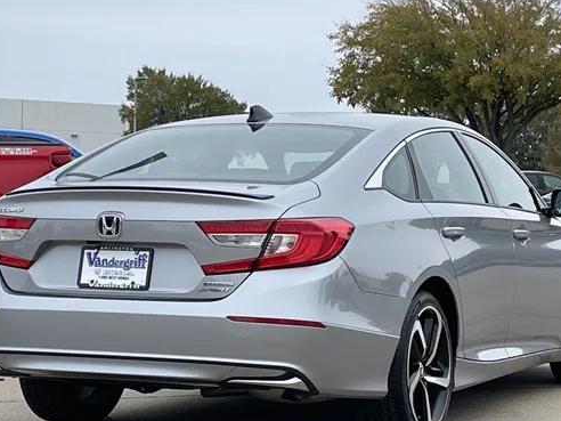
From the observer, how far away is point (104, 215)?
16.0ft

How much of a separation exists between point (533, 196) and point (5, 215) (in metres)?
3.40

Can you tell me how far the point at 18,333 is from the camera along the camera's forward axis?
16.0ft

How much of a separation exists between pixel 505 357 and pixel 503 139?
1469 inches

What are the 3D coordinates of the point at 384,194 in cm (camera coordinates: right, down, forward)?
(47, -7, 526)

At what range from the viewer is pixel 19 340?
4.87 m

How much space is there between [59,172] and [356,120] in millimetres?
1486

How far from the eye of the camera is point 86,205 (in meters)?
4.96

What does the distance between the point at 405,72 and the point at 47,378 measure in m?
36.6

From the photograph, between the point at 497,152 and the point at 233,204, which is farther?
the point at 497,152

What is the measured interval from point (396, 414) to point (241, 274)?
1042 mm

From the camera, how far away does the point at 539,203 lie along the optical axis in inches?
281

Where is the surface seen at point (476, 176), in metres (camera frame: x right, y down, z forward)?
(1.07, -0.19, 6.39)

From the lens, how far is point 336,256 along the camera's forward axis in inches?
186

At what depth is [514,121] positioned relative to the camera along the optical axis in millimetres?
43141

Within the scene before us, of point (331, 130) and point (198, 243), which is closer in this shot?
point (198, 243)

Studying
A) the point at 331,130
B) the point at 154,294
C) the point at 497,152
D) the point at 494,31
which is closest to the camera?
the point at 154,294

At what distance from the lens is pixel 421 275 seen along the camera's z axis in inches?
206

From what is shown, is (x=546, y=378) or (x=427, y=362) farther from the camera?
(x=546, y=378)

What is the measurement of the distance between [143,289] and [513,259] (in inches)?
94.6

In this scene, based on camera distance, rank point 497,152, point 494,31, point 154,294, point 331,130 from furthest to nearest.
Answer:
point 494,31 > point 497,152 > point 331,130 > point 154,294

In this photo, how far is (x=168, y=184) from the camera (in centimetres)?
504

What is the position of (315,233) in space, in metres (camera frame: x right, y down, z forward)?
(0.14, 0.09, 4.69)
